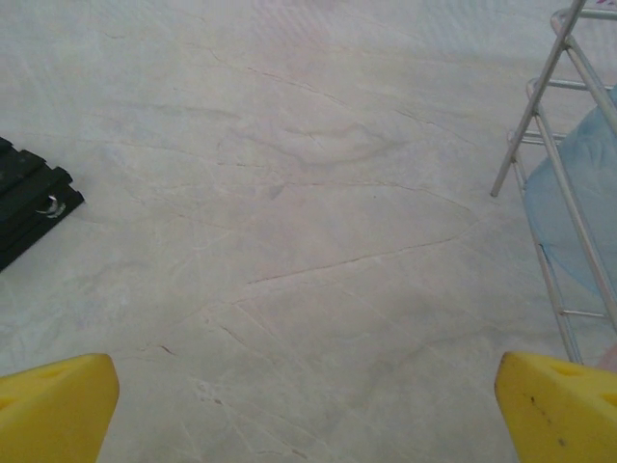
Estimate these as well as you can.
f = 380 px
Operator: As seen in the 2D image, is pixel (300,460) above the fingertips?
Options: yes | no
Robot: no
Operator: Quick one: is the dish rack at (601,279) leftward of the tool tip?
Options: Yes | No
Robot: No
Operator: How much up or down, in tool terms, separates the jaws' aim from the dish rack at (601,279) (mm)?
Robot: 11 mm up
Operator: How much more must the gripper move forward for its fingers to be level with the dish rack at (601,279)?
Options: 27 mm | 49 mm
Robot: 27 mm
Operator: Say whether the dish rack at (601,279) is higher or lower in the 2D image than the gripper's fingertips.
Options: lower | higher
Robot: higher
